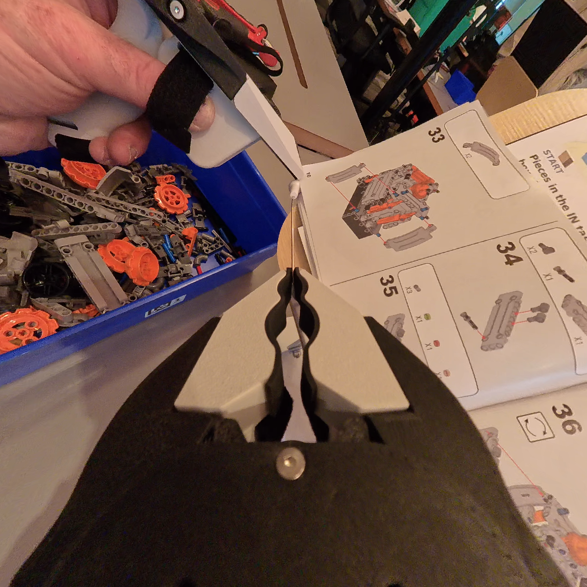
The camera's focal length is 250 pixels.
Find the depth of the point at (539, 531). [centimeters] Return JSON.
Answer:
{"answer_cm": 11.1}
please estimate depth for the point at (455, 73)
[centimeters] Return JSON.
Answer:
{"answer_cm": 179.6}
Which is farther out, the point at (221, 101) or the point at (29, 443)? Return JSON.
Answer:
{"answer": "point at (29, 443)"}
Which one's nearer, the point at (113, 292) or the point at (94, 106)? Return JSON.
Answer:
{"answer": "point at (94, 106)"}
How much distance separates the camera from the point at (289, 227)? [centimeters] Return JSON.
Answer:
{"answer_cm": 17.9}
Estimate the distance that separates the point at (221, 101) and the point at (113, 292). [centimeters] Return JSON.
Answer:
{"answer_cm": 18.5}
